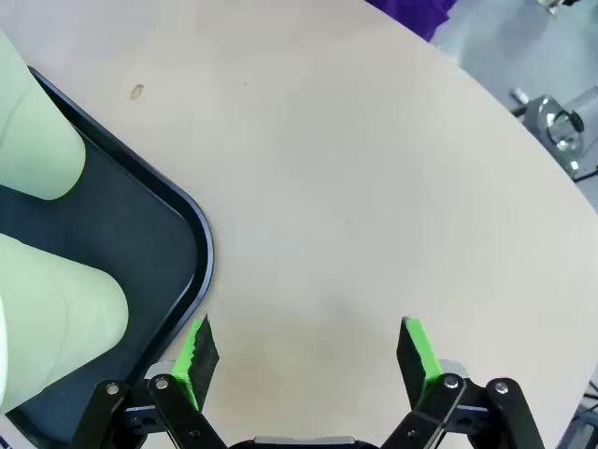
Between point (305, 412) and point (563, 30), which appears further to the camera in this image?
point (563, 30)

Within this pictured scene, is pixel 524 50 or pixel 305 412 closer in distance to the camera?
pixel 305 412

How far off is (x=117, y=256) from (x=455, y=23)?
78.78 inches

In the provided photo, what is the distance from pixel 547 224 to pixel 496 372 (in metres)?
0.160

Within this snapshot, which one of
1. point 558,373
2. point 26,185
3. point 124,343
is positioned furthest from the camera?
point 558,373

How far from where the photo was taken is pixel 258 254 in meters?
0.250

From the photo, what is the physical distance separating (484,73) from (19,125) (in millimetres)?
1884

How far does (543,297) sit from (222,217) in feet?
1.025

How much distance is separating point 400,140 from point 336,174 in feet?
0.224

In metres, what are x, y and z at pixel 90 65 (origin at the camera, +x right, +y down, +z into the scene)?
(-0.209, -0.162, 0.256)

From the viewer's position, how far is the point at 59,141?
7.45 inches

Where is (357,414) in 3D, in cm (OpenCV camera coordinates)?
(4.2, 14.4, 23.9)

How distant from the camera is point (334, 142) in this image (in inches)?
10.73

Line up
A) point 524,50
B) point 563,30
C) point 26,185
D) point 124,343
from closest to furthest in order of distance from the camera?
point 26,185, point 124,343, point 524,50, point 563,30

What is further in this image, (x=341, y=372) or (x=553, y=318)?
(x=553, y=318)

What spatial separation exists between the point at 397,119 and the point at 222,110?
15.2 centimetres

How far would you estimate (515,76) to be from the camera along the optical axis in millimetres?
1497

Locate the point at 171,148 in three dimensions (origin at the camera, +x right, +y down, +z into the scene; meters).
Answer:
(-0.107, -0.068, 0.254)

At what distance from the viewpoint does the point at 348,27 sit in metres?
0.297

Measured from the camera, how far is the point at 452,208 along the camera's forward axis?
10.93 inches

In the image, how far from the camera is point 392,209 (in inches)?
10.62

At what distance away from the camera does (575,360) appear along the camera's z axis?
0.896 ft

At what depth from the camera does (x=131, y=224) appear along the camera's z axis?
237 mm
